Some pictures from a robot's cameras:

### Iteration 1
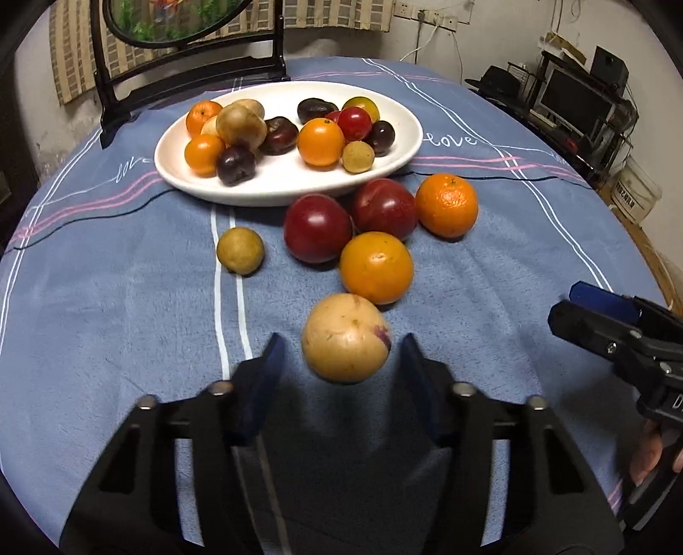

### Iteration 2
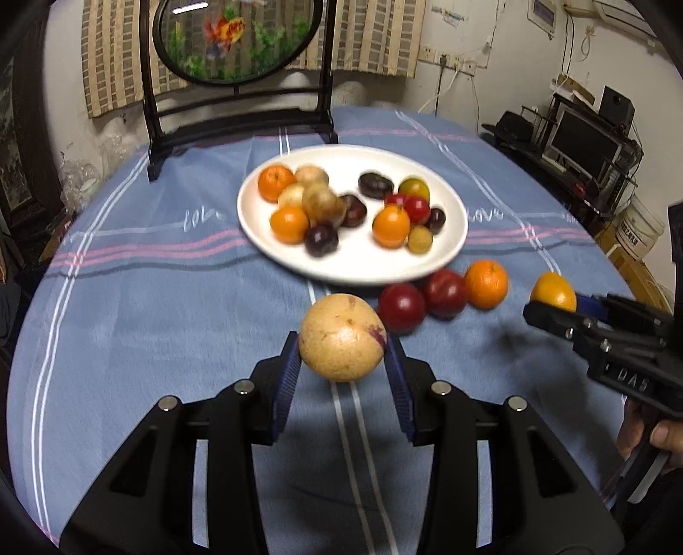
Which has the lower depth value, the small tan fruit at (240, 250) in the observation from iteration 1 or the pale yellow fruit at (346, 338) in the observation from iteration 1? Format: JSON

{"result": "pale yellow fruit"}

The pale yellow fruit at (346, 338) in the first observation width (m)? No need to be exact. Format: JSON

{"result_m": 0.04}

